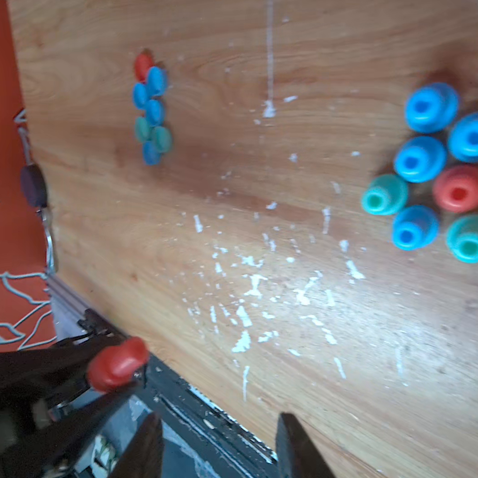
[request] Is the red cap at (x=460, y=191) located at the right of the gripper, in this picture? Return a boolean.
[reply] true
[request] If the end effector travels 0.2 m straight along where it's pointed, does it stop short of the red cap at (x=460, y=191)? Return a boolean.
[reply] false
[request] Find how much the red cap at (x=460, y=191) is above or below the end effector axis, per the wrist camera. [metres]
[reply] Looking through the wrist camera, the vertical separation between the gripper's forward line and the red cap at (x=460, y=191) is 0.045 m up.
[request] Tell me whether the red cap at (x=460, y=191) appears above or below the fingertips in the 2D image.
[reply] The red cap at (x=460, y=191) appears above the fingertips in the 2D image.
